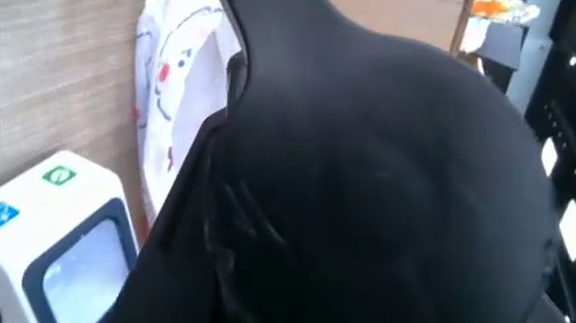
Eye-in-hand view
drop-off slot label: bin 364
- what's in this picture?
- A large smooth black shape fills most of the view, with a white boxy object at the lower left, a white printed sheet or bag behind it and a wood-grain surface at the upper left.
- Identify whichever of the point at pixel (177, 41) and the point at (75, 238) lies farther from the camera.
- The point at pixel (177, 41) is farther.
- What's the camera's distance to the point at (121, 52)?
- 32.7 centimetres.
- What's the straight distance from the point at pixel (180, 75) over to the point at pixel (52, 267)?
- Just about 16.1 centimetres.
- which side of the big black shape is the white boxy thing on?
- the left side
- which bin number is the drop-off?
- The drop-off is bin 364.
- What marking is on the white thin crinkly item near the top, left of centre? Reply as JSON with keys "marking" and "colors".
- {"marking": "printed dots and curved lines", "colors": ["red", "blue"]}
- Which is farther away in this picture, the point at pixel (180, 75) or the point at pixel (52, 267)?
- The point at pixel (180, 75), it's more distant.
